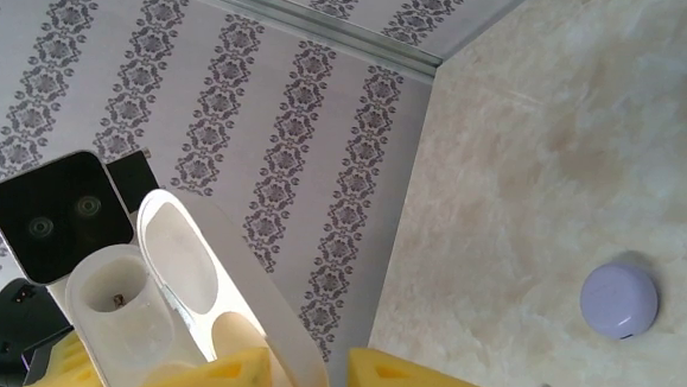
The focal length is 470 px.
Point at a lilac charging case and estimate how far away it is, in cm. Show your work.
Pixel: (619, 294)
Edge pixels: (619, 264), (619, 338)
Apparent size = 338 - 264 = 74 px
Actual size ≈ 4.7 cm
Distance from the camera = focal length · actual size / apparent size = 470 · 4.7 / 74 = 29.9 cm
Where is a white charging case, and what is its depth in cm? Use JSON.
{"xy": [182, 280], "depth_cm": 11.5}
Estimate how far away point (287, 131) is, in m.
0.812
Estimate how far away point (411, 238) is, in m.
0.692
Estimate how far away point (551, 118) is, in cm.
44.7
